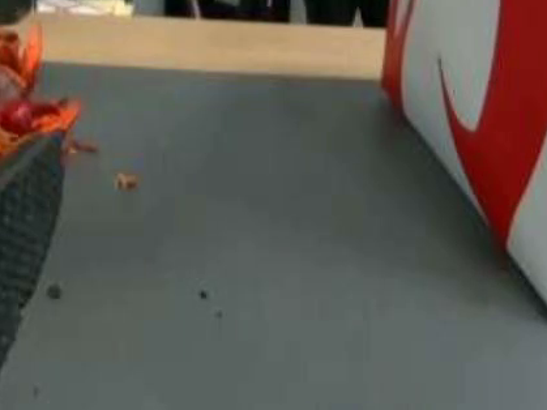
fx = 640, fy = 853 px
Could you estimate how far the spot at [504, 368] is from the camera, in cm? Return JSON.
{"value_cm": 22.8}
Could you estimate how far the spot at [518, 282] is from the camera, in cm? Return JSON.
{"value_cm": 27.7}
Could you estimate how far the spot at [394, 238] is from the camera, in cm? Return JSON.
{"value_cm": 30.8}
